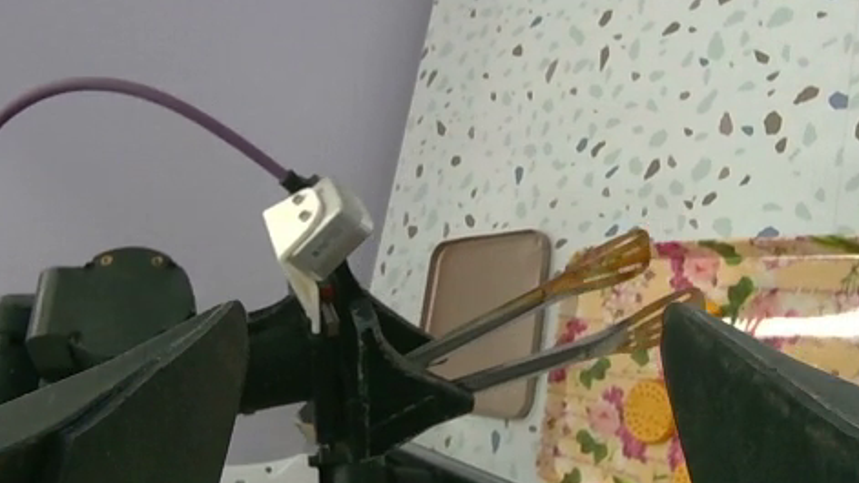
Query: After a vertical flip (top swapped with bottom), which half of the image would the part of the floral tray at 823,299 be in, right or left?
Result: right
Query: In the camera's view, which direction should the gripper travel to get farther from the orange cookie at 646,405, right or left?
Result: left
